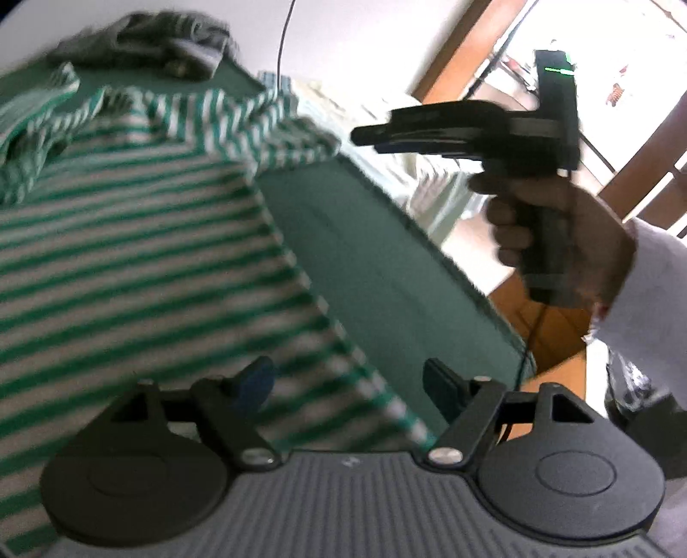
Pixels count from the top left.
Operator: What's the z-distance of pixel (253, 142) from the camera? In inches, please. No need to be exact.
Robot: ~12 in
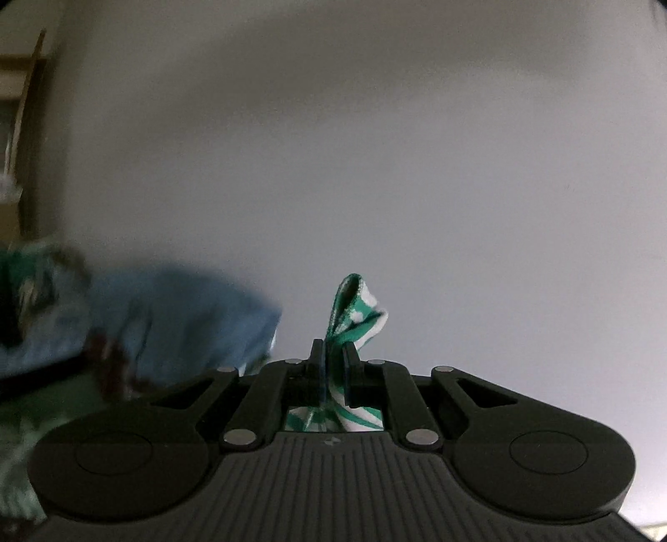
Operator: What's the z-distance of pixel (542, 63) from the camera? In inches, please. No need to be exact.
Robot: ~10 in
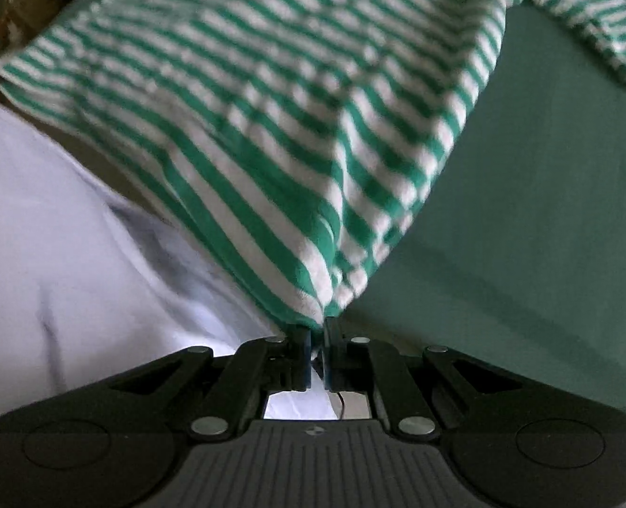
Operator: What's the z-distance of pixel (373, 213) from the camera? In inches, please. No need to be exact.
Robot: ~7 in
